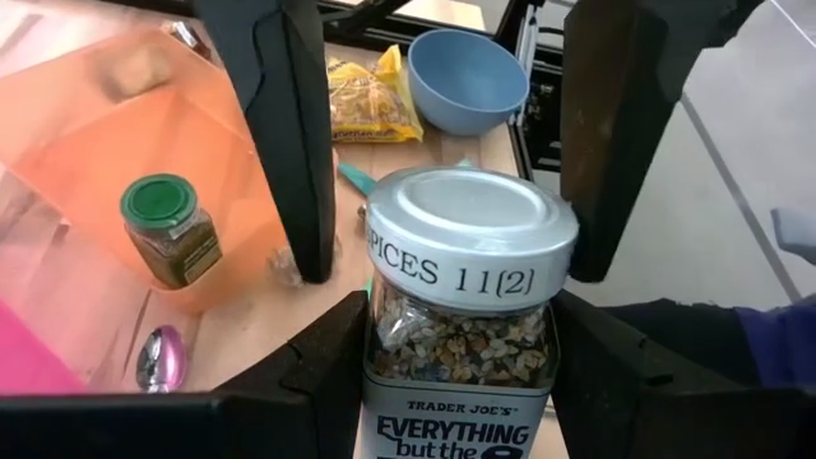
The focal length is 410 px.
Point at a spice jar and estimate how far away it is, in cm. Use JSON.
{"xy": [474, 233], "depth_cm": 7.7}
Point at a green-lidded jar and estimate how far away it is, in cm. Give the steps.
Location: (168, 225)
Edge pixels: (136, 248), (201, 209)
Apparent span = sqrt((201 - 136)**2 + (248 - 209)**2) = 76 px
Actual span ~ 5.0 cm
Distance = focal length * actual span / apparent span = 410 * 5.0 / 76 = 27.0 cm
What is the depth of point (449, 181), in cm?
9.8
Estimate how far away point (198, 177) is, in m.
0.406
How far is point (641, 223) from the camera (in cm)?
178.1
